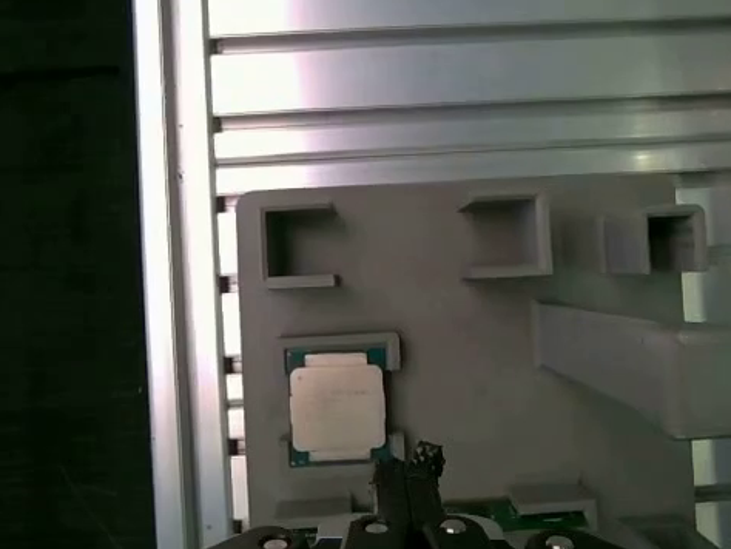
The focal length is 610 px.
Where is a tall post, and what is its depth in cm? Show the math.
Pixel: (653, 361)
Edge pixels: (644, 415), (656, 322)
Size in the image = sqrt((656 - 644)**2 + (415 - 322)**2) = 94 px
Actual size ~ 2.7 cm
Distance from the camera = focal length * actual size / size in the image = 610 * 2.7 / 94 = 17.5 cm
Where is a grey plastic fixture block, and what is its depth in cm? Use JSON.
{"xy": [491, 330], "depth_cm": 29.9}
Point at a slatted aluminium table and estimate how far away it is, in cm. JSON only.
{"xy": [491, 22], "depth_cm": 31.1}
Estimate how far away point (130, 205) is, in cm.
114.0
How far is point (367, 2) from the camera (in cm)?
31.0
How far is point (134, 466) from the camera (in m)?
1.11
